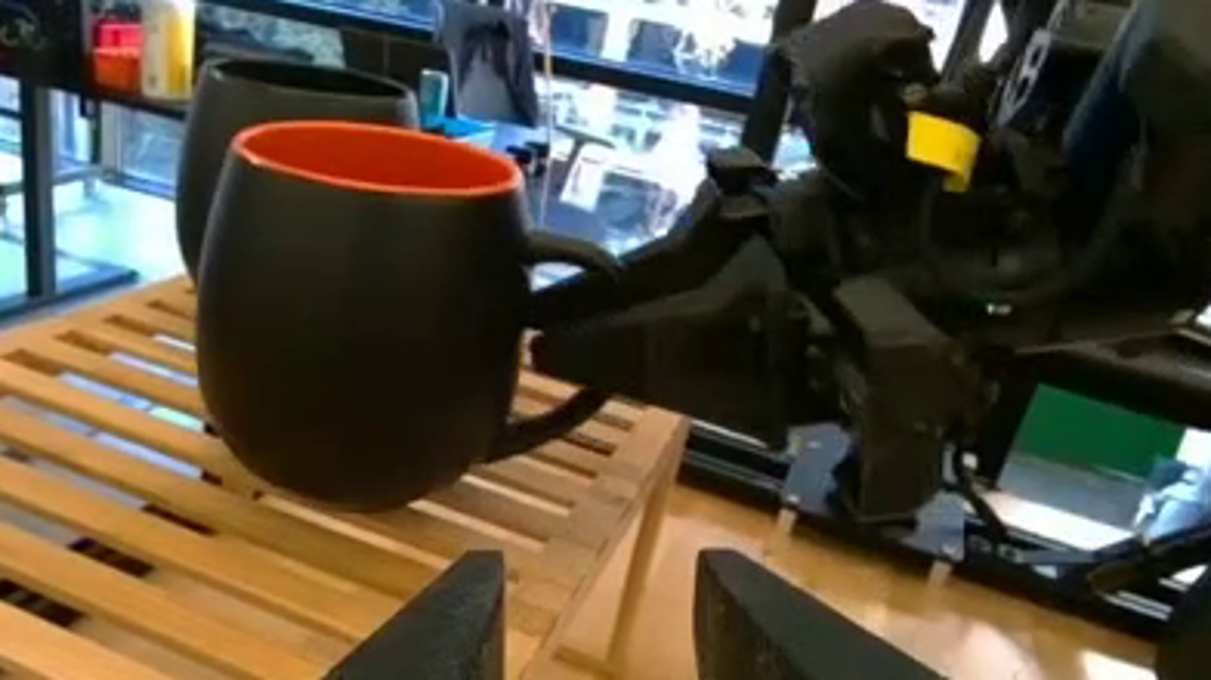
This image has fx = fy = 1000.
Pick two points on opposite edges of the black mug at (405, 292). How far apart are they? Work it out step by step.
True size ≈ 12.4 cm
Endpoints: (391, 505), (417, 135)
Size in the image = √((417 − 391)² + (505 − 135)²) = 371 px
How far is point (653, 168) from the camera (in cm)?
343.3
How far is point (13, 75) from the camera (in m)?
2.40
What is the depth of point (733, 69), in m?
3.26
